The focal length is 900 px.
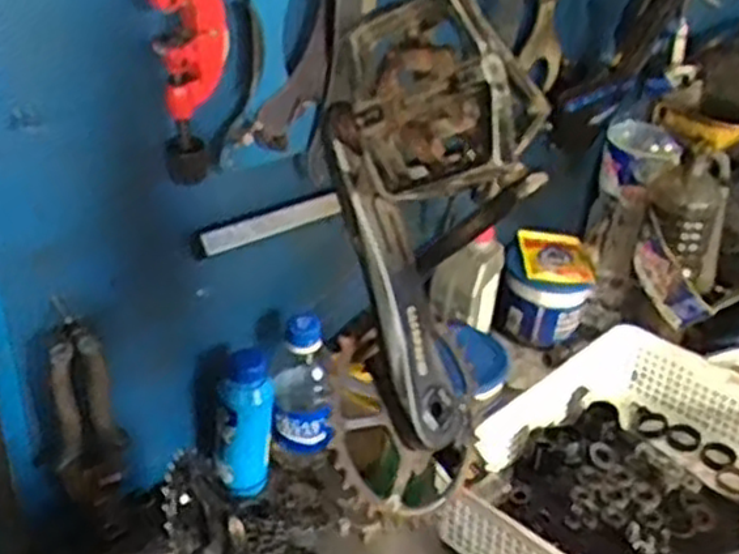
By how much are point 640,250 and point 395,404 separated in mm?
537

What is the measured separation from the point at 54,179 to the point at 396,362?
0.27 metres

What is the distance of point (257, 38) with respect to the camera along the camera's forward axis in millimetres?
670

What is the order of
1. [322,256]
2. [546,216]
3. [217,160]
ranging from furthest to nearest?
[546,216] → [322,256] → [217,160]

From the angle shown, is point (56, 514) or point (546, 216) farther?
point (546, 216)

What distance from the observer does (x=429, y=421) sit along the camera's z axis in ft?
1.77

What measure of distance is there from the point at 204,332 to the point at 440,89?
1.291ft

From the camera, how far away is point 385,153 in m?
0.49

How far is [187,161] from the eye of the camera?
2.145 feet

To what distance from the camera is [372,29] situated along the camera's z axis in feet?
1.57

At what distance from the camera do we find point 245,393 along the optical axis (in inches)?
30.22

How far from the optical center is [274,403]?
0.83 m

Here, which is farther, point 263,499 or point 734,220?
point 734,220

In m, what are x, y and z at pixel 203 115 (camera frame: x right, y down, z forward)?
(-0.120, -0.117, 0.651)

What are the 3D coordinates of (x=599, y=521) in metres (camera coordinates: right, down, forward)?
(0.213, 0.227, 0.825)

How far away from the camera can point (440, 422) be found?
0.55 meters

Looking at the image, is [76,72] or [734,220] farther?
[734,220]

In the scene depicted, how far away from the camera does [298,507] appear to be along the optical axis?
2.718ft

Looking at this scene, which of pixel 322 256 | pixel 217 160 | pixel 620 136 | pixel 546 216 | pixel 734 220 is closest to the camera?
pixel 217 160

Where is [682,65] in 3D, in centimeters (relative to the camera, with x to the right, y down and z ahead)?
(39.4, -26.6, 112.3)

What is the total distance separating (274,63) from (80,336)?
0.819 feet

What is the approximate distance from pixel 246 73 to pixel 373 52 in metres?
0.21

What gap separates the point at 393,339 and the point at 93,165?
0.26 m
